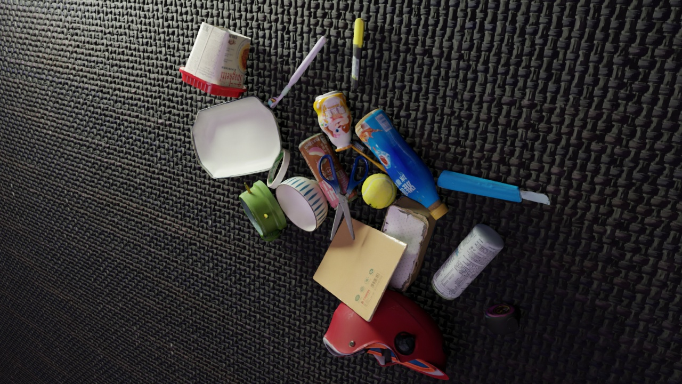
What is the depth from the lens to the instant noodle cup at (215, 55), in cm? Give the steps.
Opposite edges: (179, 67), (244, 92)
Real size across the line of sight ~ 14.0 cm
Size in the image = sqrt((244 - 179)**2 + (92 - 67)**2) = 70 px
Focal length ~ 490 px
Depth = focal length * real size / size in the image = 490 * 14.0 / 70 = 98.0 cm
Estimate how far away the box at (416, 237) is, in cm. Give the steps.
Opposite edges: (418, 203), (390, 287)
Real size across the line of sight ~ 16.6 cm
Size in the image = sqrt((418 - 390)**2 + (287 - 203)**2) = 89 px
Depth = focal length * real size / size in the image = 490 * 16.6 / 89 = 91.4 cm
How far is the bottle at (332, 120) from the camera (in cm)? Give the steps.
Opposite edges: (326, 93), (345, 149)
Real size across the line of sight ~ 11.2 cm
Size in the image = sqrt((345 - 326)**2 + (149 - 93)**2) = 59 px
Depth = focal length * real size / size in the image = 490 * 11.2 / 59 = 93.0 cm
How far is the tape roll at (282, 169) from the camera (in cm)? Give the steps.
Opposite edges: (288, 150), (269, 188)
Real size across the line of sight ~ 8.7 cm
Size in the image = sqrt((288 - 269)**2 + (188 - 150)**2) = 42 px
Depth = focal length * real size / size in the image = 490 * 8.7 / 42 = 101.5 cm
